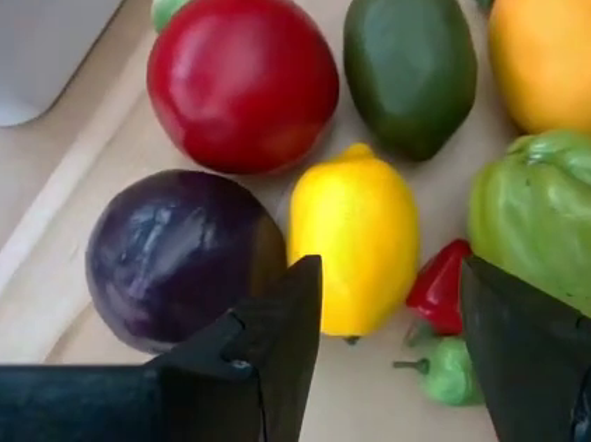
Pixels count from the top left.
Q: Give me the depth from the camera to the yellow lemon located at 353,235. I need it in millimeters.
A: I'd say 152 mm.
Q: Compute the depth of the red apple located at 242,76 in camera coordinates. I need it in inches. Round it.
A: Depth: 6 in.
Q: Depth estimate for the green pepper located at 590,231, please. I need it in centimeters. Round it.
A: 13 cm.
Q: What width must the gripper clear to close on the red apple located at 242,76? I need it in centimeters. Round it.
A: 6 cm, roughly.
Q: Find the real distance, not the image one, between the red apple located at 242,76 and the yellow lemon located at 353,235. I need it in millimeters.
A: Roughly 64 mm.
